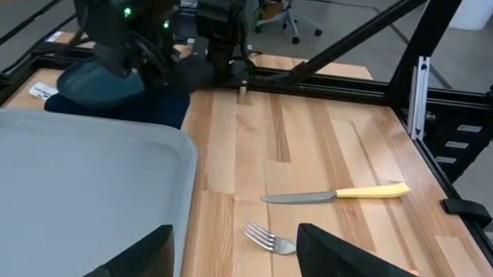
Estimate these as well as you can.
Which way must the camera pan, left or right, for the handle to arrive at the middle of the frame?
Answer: right
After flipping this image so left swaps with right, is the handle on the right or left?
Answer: left
